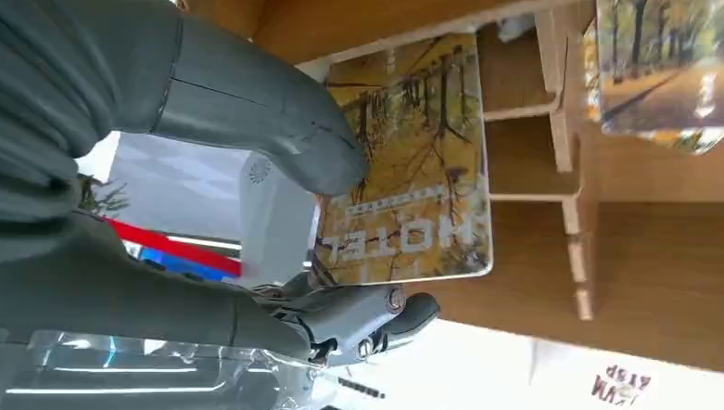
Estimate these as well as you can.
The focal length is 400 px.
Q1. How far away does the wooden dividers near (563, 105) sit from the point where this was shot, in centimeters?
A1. Approximately 9.2 centimeters.

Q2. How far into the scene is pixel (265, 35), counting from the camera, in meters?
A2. Approximately 0.133 meters.

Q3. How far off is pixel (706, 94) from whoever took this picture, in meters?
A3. Approximately 0.112 meters.

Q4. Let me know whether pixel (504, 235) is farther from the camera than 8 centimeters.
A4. Yes.

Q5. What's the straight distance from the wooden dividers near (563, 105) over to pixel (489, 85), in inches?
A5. Approximately 0.7 inches.

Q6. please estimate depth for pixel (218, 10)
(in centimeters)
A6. Approximately 12.6 centimeters.

